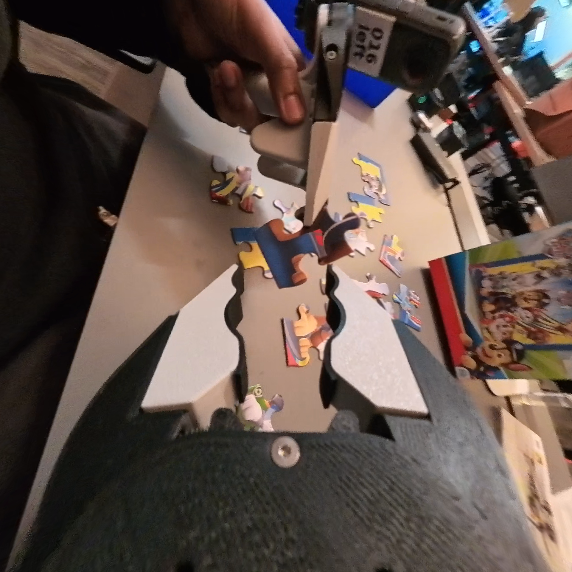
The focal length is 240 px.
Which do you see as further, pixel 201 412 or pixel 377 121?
pixel 377 121

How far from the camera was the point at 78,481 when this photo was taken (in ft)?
0.16

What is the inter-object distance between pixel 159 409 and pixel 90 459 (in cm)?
1.5

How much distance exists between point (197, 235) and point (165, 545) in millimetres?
205

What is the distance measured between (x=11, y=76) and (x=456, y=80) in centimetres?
83.0

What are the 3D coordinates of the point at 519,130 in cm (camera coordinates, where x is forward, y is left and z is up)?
(150.5, -146.4, 97.6)

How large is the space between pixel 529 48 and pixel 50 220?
4.72 m

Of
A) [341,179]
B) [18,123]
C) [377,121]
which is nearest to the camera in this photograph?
[18,123]

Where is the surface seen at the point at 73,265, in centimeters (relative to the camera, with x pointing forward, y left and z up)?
(16.4, 14.5, 1.4)

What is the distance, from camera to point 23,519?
11.9 cm

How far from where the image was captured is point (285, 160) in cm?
16.7

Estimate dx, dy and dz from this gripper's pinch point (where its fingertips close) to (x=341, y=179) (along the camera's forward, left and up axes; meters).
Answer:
(0.208, -0.083, 0.145)

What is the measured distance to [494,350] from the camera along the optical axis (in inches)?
12.26

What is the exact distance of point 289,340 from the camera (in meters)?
0.23

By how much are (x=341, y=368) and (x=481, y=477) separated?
0.118ft

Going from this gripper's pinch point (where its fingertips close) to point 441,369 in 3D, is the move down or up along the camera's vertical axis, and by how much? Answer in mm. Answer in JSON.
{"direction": "down", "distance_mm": 39}

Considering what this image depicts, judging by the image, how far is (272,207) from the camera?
27.1 cm

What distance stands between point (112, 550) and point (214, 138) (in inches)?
11.90

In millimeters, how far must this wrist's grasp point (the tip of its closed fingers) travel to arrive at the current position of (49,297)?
154

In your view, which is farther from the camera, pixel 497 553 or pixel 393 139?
pixel 393 139

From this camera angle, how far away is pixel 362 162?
0.41 meters

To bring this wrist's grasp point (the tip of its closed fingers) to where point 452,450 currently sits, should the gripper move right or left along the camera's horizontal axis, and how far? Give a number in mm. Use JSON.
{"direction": "right", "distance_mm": 37}

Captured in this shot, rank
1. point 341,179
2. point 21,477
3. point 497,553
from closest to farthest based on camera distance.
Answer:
point 497,553
point 21,477
point 341,179

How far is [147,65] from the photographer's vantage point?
0.29m

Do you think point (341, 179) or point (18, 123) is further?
point (341, 179)

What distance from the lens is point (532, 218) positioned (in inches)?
14.74

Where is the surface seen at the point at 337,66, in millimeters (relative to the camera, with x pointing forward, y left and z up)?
(144, -31, 132)
